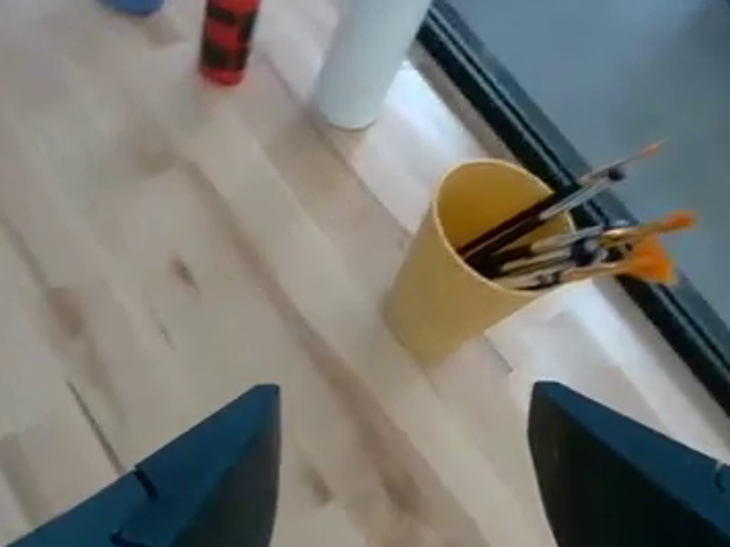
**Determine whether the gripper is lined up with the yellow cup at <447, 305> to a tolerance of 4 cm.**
no

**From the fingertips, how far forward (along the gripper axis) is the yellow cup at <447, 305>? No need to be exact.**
~9 in

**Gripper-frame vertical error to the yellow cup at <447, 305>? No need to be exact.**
down by 3 in

